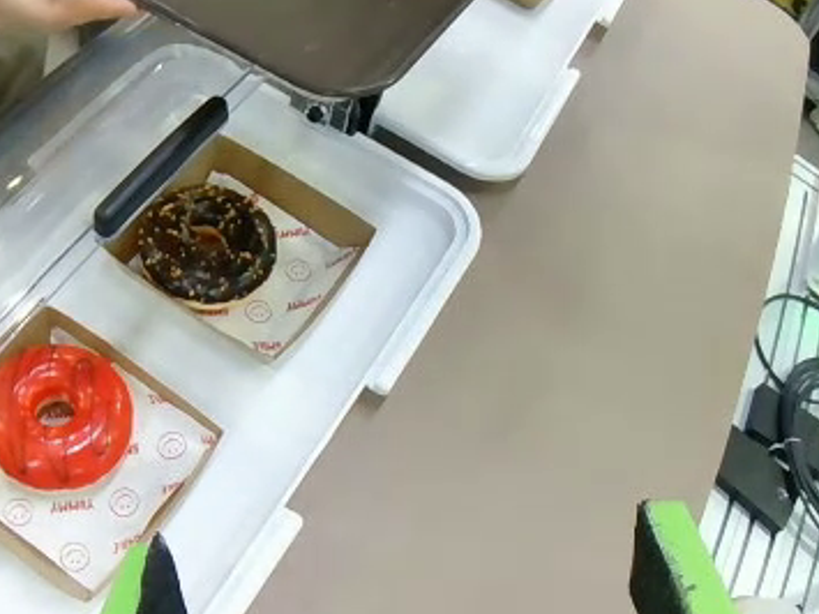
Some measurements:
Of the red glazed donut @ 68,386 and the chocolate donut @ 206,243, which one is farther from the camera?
chocolate donut
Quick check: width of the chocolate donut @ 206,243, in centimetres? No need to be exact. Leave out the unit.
9
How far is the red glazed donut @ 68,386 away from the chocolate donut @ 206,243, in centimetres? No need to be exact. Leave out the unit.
14
